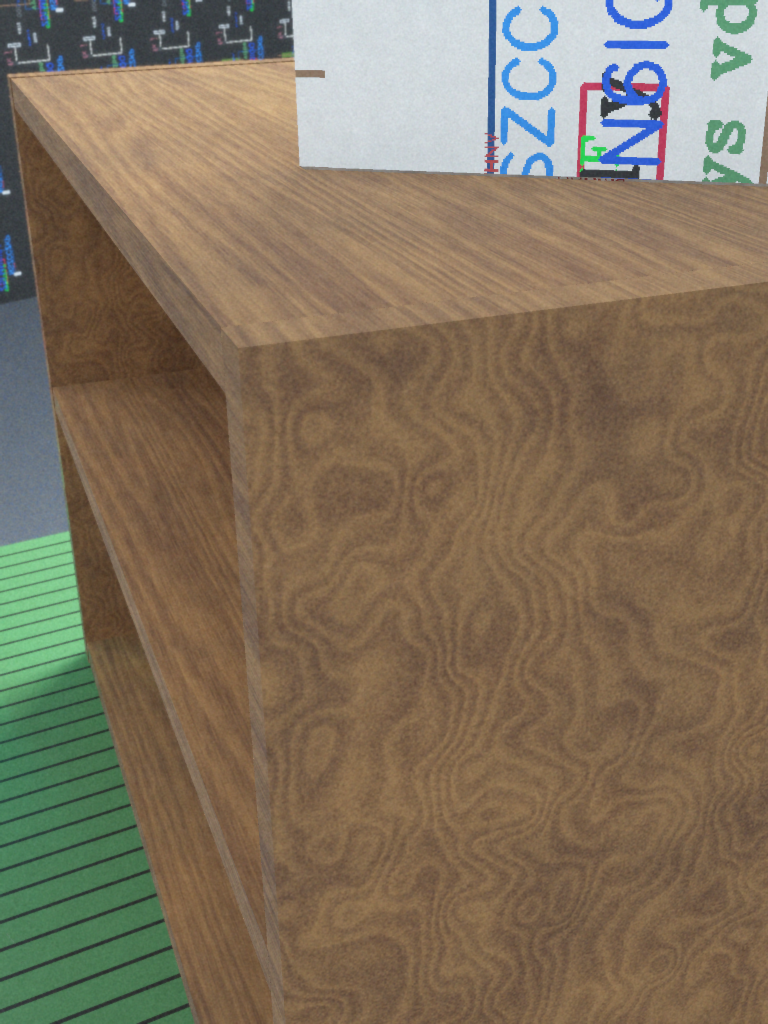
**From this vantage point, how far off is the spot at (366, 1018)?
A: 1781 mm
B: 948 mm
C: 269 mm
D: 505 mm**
C

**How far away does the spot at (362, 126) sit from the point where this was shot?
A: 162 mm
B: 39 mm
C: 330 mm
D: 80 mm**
C

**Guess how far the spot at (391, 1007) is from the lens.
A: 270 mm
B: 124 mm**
A

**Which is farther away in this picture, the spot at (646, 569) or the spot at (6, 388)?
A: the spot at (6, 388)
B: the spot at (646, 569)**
A

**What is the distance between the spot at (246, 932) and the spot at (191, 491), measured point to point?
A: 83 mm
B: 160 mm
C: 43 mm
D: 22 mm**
B

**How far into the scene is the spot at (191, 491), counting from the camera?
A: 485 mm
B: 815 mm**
A

